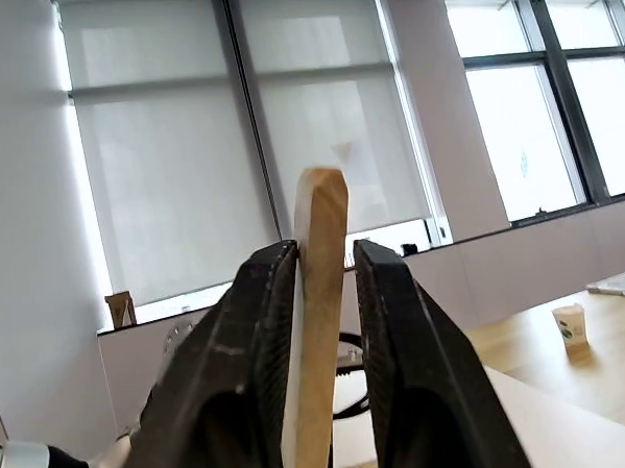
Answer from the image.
The estimated depth of pixel (288, 273) from the camera is 87 millimetres.
The scene depth at pixel (266, 346) is 61 millimetres.
The depth of pixel (323, 383) is 105 millimetres.
The range from the camera to pixel (317, 327) is 102 millimetres.
Pixel (325, 245) appears at a camera distance of 96 millimetres.
Pixel (318, 291) appears at a camera distance of 100 millimetres.
The distance from pixel (317, 327) to pixel (266, 346) is 43 millimetres.
The scene depth at pixel (298, 392) is 106 millimetres.
